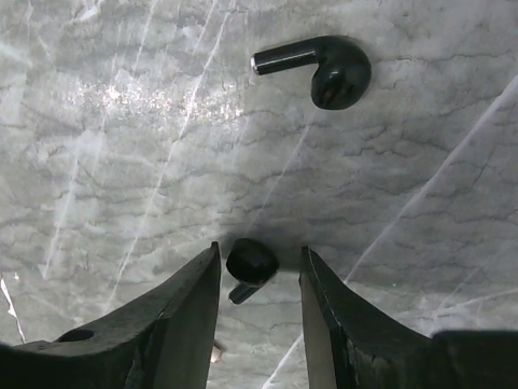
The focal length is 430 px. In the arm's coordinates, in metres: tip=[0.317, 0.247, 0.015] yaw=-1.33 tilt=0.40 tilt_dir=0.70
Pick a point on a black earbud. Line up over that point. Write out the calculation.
Black earbud: at (252, 264)
Where the gripper would land: (258, 258)
Gap right in the picture ≈ -0.001 m
Gap up in the picture ≈ 0.000 m
Picture right, in the arm's axes = (cos(yaw), sin(yaw)) = (cos(-1.33), sin(-1.33)) = (0.238, -0.971)
Picture up, in the arm's axes = (-sin(yaw), cos(yaw)) = (0.971, 0.238)
Move = gap right × picture right + gap up × picture up = -0.001 × (0.238, -0.971) + 0.000 × (0.971, 0.238) = (0.000, 0.001) m
Target = tip + move = (0.317, 0.247) + (0.000, 0.001) = (0.317, 0.248) m
Length of the move = √(0.000² + 0.001²) = 0.001 m
Lined up already (within 0.02 m)? 0.001 < 0.02, so yes
